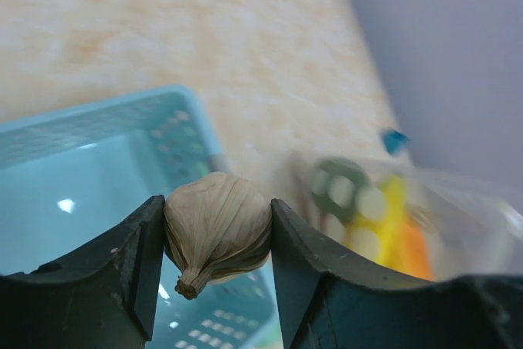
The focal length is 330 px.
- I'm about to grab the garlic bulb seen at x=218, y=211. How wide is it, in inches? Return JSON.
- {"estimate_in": 1.7}
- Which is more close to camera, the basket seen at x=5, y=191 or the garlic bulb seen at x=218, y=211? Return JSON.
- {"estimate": "garlic bulb"}
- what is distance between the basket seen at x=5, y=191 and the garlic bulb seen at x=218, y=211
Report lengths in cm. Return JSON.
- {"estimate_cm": 20.8}
